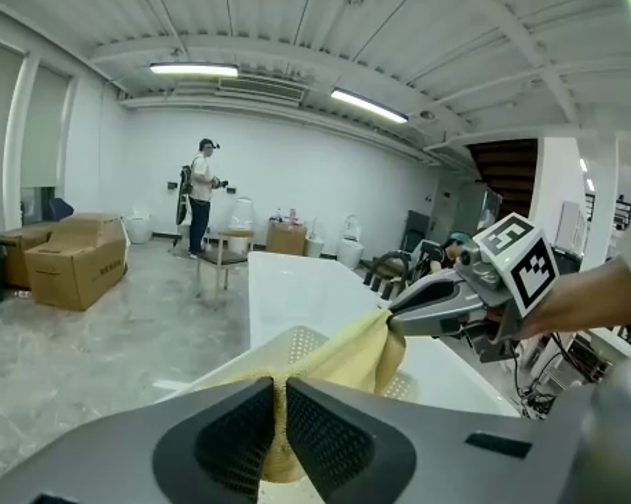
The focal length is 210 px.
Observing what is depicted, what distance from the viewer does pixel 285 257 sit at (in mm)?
1628

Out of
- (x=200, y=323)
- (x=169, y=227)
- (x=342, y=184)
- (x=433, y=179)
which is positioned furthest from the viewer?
(x=433, y=179)

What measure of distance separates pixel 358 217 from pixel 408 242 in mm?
1528

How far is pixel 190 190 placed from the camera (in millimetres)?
2643

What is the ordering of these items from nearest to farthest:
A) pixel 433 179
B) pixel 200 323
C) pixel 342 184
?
pixel 200 323
pixel 342 184
pixel 433 179

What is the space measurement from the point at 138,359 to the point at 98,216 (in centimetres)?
159.9

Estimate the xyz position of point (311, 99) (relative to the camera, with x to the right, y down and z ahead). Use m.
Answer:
(0.000, -2.957, 3.621)

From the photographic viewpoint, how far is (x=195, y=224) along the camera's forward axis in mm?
2786

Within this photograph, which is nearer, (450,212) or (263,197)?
(263,197)

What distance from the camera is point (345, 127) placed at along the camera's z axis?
3.855 meters

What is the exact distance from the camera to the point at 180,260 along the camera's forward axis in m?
2.664

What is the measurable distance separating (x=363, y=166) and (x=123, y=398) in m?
5.160

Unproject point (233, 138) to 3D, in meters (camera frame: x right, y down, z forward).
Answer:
(-1.542, -2.286, 3.658)

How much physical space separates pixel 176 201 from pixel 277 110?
2.610 m

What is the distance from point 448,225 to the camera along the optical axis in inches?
198.84

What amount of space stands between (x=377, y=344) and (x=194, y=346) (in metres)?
1.417

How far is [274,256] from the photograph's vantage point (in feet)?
5.250

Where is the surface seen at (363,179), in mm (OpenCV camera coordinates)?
(1094, -1639, 4622)

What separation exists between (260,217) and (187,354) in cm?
343.0

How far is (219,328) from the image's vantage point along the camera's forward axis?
57.23 inches

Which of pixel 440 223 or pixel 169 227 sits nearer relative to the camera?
pixel 169 227

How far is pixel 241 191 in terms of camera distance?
3.960 m

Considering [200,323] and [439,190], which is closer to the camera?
[200,323]
